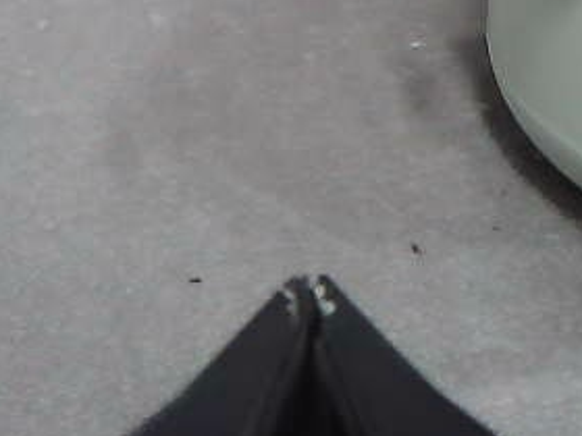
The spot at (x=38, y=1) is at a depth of 49 cm.
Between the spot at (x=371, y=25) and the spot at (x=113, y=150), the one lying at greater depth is the spot at (x=371, y=25).
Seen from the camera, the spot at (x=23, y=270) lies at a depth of 33 cm.
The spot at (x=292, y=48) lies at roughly 42 cm from the camera.
